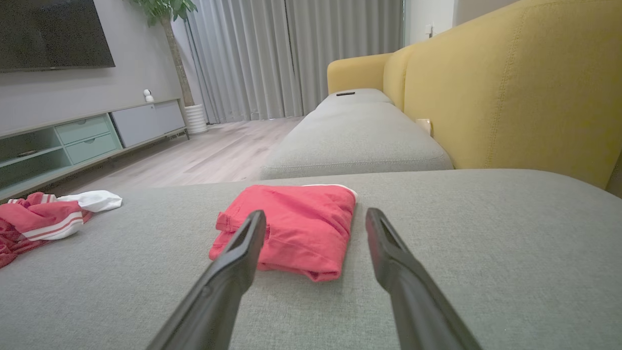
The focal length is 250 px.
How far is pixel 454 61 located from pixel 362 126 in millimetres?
329

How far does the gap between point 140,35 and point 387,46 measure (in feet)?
10.07

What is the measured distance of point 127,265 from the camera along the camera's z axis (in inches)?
11.45

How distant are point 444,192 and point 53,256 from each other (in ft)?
1.89

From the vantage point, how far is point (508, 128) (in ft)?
1.76

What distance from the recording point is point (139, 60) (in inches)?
115.28

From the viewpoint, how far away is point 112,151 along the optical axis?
2.14 metres

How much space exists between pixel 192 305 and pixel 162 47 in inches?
160.98

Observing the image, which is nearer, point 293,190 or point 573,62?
point 293,190

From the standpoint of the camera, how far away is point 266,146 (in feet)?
7.89

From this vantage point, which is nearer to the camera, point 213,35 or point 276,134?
point 276,134

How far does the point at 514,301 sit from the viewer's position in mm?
191

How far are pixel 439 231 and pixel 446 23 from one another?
1952mm

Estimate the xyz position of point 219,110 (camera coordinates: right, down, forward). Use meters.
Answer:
(-1.499, -1.047, 4.167)

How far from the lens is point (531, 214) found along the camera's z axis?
29.9 centimetres

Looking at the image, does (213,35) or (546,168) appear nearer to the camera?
(546,168)

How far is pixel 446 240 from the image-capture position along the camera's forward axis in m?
0.27

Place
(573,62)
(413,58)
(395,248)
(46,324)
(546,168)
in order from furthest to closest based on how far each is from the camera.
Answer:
(413,58) → (546,168) → (573,62) → (46,324) → (395,248)

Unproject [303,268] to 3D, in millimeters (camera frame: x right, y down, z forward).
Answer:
(-7, 83, 214)

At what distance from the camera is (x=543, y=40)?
469 mm

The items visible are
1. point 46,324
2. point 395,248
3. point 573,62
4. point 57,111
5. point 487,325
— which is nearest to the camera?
point 395,248

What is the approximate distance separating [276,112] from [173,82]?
146.4cm

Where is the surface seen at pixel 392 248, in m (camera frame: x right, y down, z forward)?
(0.027, 0.025, 0.081)
